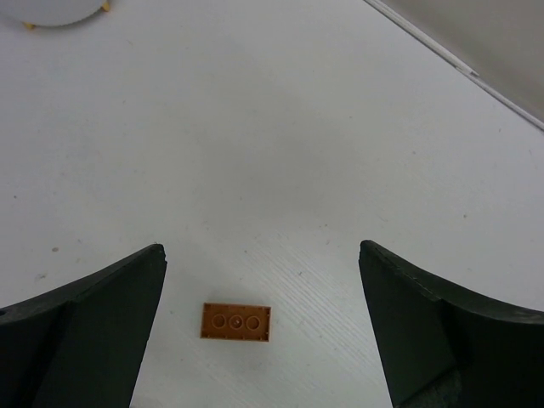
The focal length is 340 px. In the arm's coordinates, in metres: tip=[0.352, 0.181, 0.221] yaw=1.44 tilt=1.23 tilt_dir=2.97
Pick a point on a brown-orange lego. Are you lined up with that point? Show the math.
Brown-orange lego: at (229, 322)
Spot straight below the gripper: (244, 294)
Offset right in the image: about -0.013 m
Offset up in the image: about -0.026 m
Image right, in the arm's axes = (cos(yaw), sin(yaw)) = (cos(1.44), sin(1.44)) = (0.130, 0.991)
Image up, in the arm's axes = (-sin(yaw), cos(yaw)) = (-0.991, 0.130)
Move = offset right * image right + offset up * image up = -0.013 * (0.130, 0.991) + (-0.026) * (-0.991, 0.130) = (0.024, -0.016) m
New position = tip + move = (0.352, 0.181) + (0.024, -0.016) = (0.376, 0.165) m
Distance to move = sqrt(0.024^2 + (-0.016)^2) = 0.029 m
Lined up (within 0.02 m)? 0.029 >= 0.02, so no
